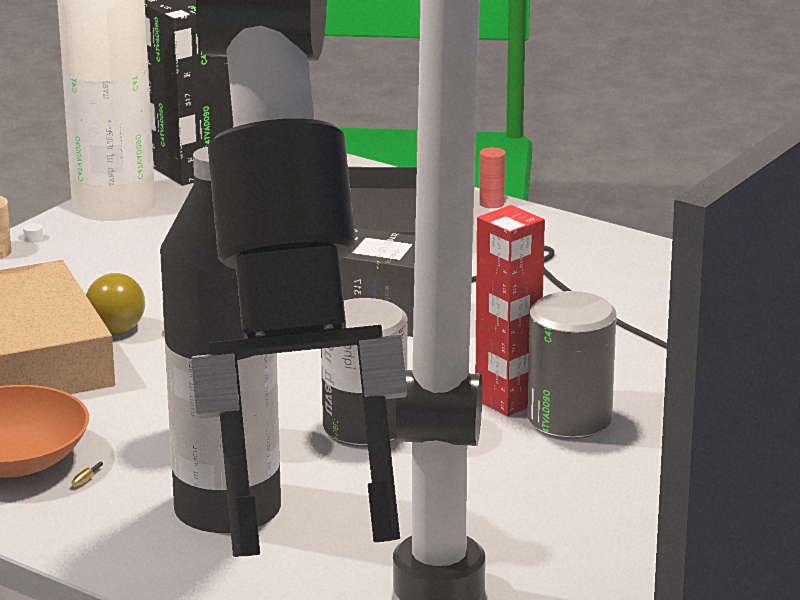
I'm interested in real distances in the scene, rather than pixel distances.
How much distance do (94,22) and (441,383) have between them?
79.6 cm

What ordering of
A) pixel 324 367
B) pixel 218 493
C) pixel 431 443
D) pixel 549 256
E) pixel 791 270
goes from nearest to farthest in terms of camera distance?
pixel 791 270, pixel 431 443, pixel 218 493, pixel 324 367, pixel 549 256

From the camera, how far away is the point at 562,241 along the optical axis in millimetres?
2388

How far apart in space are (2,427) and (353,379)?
1.022 feet

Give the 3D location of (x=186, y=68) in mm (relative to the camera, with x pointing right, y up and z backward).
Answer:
(-226, 245, -2470)

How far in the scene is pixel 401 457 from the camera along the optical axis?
199.0 centimetres

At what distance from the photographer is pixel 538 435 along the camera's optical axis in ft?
6.638

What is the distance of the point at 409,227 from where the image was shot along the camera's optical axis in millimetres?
2414

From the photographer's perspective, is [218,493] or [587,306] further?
[587,306]

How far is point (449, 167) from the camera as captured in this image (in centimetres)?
166.6

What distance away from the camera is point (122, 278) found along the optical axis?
2183 mm

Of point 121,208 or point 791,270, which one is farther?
point 121,208

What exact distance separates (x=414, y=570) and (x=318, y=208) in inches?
26.07

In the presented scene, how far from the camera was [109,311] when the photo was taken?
2.171 meters

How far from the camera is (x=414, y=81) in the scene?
540.1 cm

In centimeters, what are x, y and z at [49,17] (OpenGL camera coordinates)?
(-87.2, 70.3, -581.9)

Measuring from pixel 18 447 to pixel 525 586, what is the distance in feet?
1.557

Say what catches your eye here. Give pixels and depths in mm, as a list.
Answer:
- ball (117, 301): 2170 mm
- box (183, 89): 2477 mm
